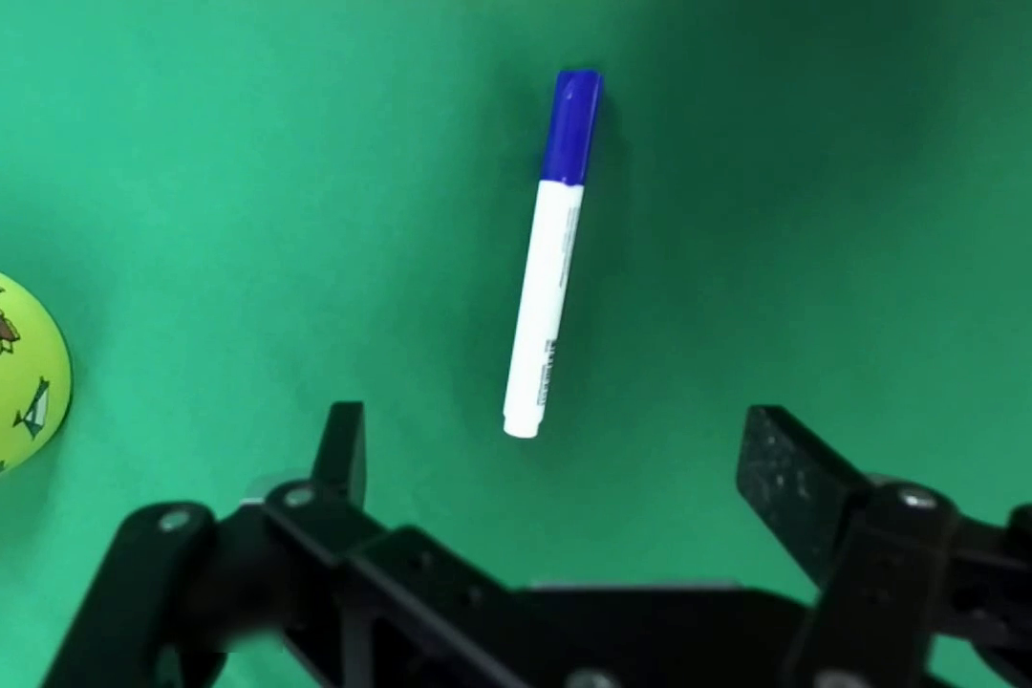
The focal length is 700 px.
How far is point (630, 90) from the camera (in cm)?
24.9
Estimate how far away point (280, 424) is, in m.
0.277
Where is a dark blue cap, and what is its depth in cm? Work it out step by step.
Pixel: (577, 92)
Edges: (561, 182), (581, 70)
Apparent span = sqrt((581 - 561)^2 + (182 - 70)^2) = 114 px
Physical span: about 3.7 cm
Depth = focal length * physical span / apparent span = 700 * 3.7 / 114 = 22.7 cm
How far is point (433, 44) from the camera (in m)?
0.246
